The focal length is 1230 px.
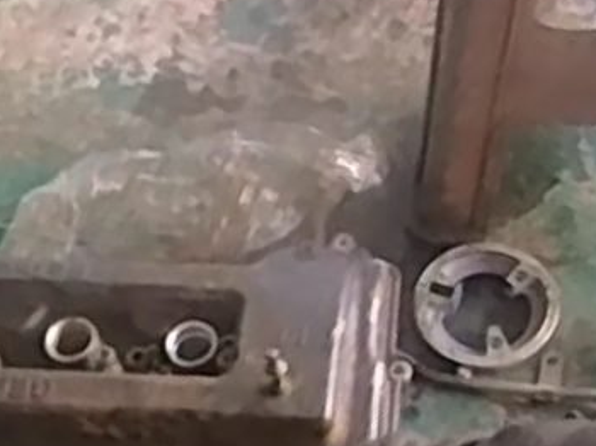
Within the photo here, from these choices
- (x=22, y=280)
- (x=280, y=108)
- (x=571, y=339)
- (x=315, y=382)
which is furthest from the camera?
(x=280, y=108)

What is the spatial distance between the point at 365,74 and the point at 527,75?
1.031 feet

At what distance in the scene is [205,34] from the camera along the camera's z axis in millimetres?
1261

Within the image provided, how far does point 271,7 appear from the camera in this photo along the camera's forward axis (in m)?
1.28

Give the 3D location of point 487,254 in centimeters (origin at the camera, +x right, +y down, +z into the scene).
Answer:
(16.4, 2.7, 105.6)

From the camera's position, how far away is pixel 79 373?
2.780 feet

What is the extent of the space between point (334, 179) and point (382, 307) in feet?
0.77

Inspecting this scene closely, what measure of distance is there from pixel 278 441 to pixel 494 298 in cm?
29.2

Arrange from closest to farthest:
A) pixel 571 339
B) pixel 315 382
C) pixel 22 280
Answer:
pixel 315 382 < pixel 22 280 < pixel 571 339

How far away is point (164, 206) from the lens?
107.6 centimetres

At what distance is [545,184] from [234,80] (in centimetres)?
32.4

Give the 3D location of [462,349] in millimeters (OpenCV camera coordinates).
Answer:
(135, 104, 1002)

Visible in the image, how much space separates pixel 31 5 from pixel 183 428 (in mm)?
591

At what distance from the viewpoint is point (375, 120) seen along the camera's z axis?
1176 millimetres

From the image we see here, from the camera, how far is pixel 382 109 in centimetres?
119.2

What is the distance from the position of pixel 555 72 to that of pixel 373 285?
213 millimetres

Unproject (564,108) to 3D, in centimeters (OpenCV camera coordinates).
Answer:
(20.6, -8.9, 94.6)

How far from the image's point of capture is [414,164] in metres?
1.15

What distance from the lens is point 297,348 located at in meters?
0.84

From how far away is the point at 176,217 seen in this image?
107.3 centimetres

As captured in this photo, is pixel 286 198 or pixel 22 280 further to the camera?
pixel 286 198

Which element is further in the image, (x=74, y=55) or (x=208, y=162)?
(x=74, y=55)
